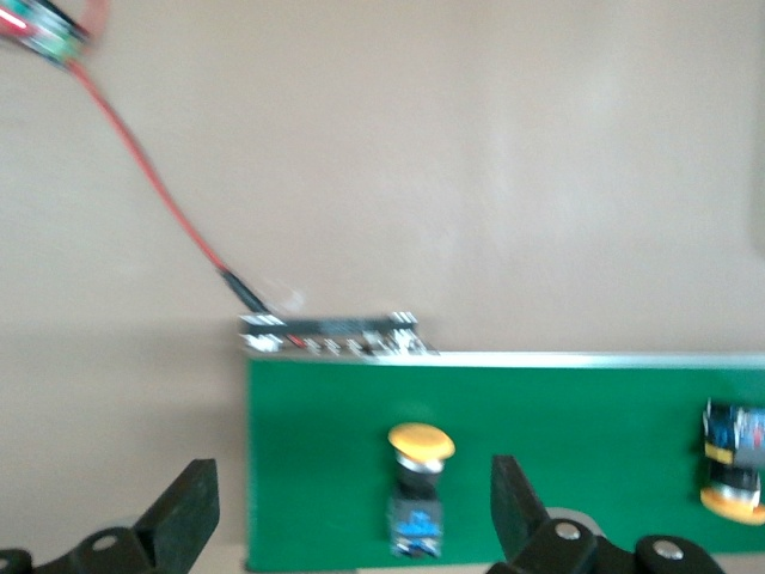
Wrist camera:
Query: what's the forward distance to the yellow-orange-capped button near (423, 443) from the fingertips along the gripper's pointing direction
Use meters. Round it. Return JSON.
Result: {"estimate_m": 0.14}
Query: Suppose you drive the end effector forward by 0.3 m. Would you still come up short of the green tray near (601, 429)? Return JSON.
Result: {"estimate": false}
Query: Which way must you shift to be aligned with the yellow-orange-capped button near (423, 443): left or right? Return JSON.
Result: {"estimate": "right"}
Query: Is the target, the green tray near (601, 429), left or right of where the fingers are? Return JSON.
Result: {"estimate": "right"}
